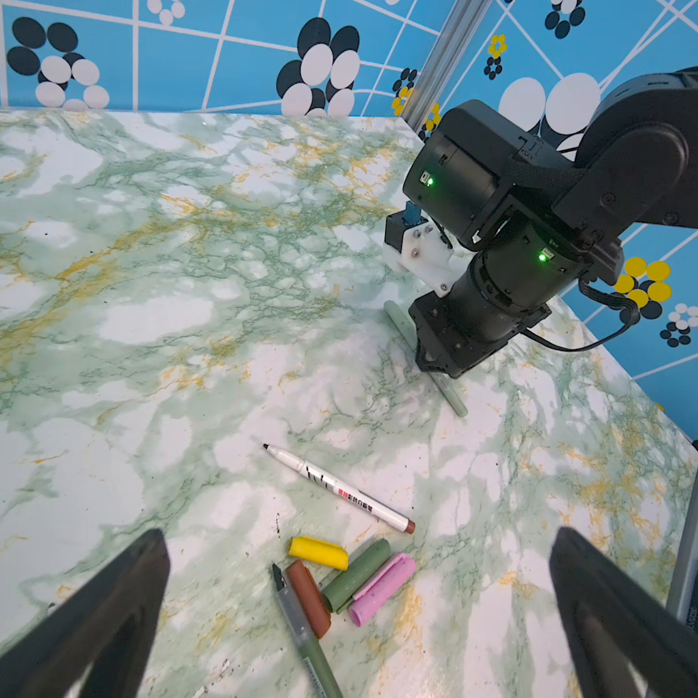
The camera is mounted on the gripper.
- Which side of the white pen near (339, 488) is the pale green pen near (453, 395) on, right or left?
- Right
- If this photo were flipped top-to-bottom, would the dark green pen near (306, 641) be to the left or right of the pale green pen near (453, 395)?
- Left
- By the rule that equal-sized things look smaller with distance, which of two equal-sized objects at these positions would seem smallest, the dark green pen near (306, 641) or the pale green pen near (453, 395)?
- The pale green pen
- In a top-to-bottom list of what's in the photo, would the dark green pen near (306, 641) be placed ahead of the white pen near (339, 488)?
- No
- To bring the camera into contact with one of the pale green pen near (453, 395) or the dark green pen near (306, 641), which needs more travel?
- The pale green pen
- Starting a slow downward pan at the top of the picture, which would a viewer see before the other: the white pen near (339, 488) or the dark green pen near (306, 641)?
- The white pen
